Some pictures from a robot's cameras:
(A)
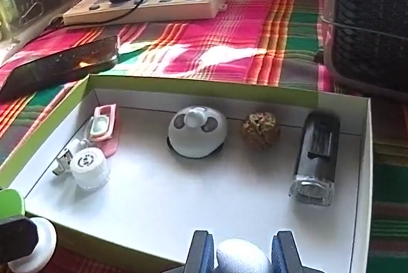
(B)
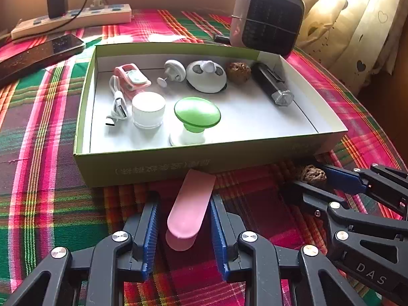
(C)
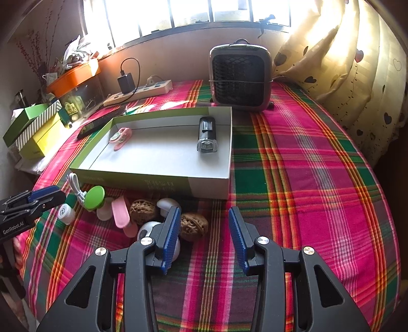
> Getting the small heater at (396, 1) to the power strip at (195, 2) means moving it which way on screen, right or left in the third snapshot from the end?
Left.
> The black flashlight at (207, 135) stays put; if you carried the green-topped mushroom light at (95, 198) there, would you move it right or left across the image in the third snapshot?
Right.
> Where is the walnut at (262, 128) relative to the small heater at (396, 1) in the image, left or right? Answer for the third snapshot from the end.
Left.
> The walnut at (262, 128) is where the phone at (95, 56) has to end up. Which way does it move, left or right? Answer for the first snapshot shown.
Right.
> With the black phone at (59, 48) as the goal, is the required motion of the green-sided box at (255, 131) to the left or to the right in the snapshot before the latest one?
Left.
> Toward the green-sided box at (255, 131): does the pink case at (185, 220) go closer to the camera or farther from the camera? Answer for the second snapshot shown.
Farther.
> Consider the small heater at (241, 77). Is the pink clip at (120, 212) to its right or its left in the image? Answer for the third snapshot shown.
Left.
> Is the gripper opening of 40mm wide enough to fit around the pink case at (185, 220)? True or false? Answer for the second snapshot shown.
True.
